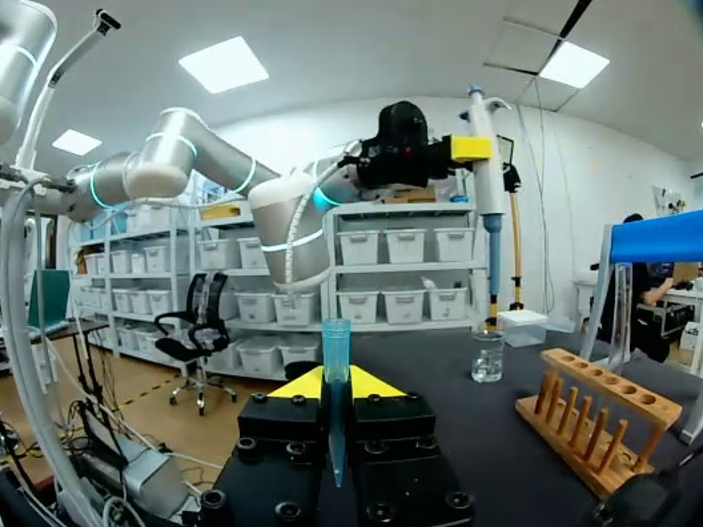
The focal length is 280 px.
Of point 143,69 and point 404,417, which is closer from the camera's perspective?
point 404,417

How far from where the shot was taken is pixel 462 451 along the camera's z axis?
24.6 cm

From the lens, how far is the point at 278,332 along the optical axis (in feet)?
7.879

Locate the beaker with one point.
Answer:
(486,353)

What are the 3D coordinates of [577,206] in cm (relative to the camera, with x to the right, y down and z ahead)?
(240.9, -60.5, 222.8)

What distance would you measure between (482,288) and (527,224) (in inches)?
31.61

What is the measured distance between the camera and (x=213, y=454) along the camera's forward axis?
3.560ft

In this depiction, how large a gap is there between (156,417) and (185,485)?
0.938m

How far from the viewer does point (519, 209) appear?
2290 mm

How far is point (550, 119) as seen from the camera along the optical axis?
226.3cm

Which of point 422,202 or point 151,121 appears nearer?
point 422,202

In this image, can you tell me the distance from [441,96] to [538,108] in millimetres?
1198

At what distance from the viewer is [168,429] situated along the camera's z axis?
47.83 inches

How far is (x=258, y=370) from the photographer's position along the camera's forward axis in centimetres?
199.6

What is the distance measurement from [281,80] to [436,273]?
2.204 meters

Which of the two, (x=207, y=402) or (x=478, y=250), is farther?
(x=478, y=250)

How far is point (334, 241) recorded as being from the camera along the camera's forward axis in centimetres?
199.5

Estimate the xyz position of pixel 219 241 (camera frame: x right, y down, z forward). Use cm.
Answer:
(-102.9, -17.5, 201.4)
